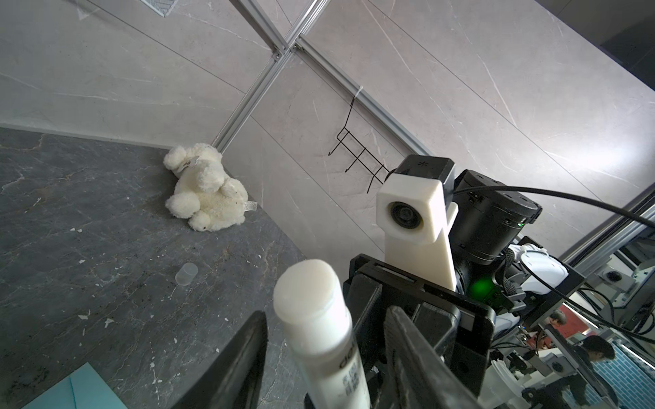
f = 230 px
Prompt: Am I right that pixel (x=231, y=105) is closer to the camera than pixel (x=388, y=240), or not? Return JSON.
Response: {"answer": false}

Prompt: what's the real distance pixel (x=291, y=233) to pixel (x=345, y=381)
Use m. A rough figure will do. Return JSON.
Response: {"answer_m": 0.75}

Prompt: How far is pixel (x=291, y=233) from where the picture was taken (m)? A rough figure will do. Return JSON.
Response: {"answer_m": 0.82}

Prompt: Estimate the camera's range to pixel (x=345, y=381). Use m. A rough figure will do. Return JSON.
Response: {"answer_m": 0.08}

